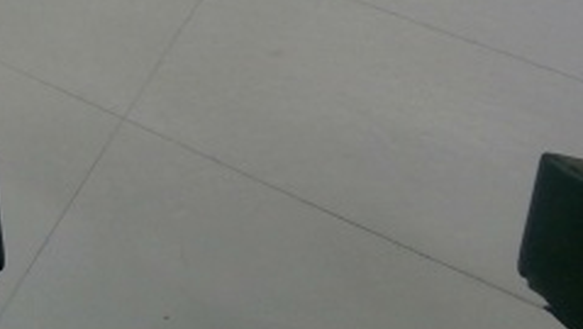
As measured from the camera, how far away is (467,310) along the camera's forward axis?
188 millimetres

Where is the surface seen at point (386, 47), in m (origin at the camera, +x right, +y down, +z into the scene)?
(0.038, -0.048, 0.225)

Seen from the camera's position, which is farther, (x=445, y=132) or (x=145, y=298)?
(x=445, y=132)

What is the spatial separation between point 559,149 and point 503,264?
52mm

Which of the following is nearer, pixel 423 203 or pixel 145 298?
pixel 145 298

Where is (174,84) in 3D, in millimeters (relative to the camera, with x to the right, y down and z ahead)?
(-48, -33, 209)

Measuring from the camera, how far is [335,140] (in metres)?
0.207

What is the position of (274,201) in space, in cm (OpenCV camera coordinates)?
(-0.7, 1.3, 19.5)

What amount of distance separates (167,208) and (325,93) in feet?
0.253

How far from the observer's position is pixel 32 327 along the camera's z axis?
0.170 meters

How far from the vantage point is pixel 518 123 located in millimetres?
217

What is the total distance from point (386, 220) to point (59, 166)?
122 mm

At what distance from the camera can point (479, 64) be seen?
0.226 meters

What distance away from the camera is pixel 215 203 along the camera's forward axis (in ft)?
0.633

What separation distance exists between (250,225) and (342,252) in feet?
0.110

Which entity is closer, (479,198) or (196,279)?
(196,279)

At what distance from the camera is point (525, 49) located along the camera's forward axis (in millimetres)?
230

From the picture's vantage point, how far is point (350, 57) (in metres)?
0.221

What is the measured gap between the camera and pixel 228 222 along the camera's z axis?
0.190 m

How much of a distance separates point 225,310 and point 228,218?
0.106 ft

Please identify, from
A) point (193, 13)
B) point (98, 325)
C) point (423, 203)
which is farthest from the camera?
point (193, 13)

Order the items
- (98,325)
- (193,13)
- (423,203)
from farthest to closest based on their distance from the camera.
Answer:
1. (193,13)
2. (423,203)
3. (98,325)

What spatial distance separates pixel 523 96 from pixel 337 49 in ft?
0.241
